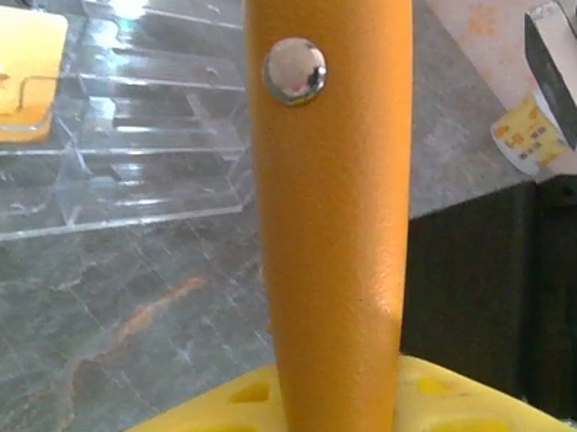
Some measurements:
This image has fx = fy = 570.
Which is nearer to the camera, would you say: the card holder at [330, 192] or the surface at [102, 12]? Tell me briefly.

The nearer one is the card holder at [330, 192].

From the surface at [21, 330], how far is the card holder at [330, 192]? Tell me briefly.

Around 0.20 m, point to point.

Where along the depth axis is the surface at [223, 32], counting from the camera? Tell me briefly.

Around 0.31 m.

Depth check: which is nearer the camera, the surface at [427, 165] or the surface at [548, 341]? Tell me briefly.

Pretty sure it's the surface at [548, 341].

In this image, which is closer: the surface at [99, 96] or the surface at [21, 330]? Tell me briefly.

I'd say the surface at [21, 330].

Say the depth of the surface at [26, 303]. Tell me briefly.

The camera is 0.23 m from the surface at [26, 303].

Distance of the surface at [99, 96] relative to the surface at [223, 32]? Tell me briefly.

0.08 m or so.

